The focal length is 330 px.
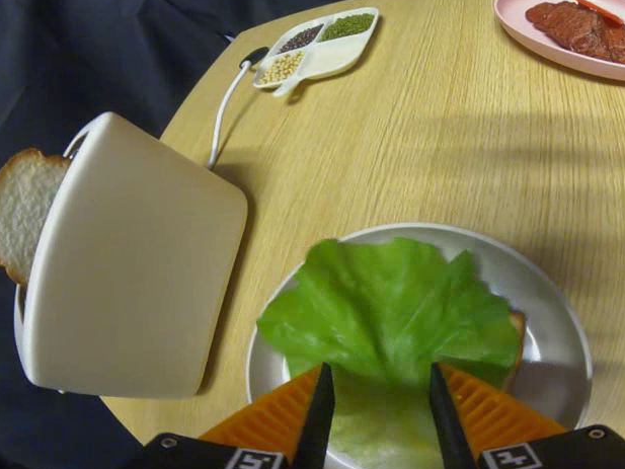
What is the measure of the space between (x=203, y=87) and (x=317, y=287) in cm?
51.0

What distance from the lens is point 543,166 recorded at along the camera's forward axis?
17.4 cm

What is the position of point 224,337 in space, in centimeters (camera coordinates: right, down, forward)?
(-7.8, 9.9, 26.5)

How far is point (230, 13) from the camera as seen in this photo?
697mm

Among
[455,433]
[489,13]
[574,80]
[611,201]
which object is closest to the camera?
[455,433]

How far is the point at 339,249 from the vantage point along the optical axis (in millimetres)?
185

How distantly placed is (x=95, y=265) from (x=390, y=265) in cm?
17.7

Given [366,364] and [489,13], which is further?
[489,13]

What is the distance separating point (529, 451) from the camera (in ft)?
0.174

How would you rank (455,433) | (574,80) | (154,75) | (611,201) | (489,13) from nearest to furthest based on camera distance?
1. (455,433)
2. (611,201)
3. (574,80)
4. (489,13)
5. (154,75)

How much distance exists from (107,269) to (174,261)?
0.054 metres

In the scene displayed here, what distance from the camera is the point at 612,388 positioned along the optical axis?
105 millimetres

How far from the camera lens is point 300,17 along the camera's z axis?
0.457 meters

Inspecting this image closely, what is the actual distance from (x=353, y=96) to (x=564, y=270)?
0.828 ft

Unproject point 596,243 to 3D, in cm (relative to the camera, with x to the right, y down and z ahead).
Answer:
(16.2, 0.6, 14.1)

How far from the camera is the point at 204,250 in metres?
0.245

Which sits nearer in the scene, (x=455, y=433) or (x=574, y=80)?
(x=455, y=433)

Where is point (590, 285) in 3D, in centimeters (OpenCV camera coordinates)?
(15.3, 3.3, 13.6)

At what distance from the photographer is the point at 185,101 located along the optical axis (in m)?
0.526

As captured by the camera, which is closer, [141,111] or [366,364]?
[366,364]

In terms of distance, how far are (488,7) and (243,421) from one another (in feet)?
1.504

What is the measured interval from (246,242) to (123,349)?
149 millimetres

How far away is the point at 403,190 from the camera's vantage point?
0.226 meters
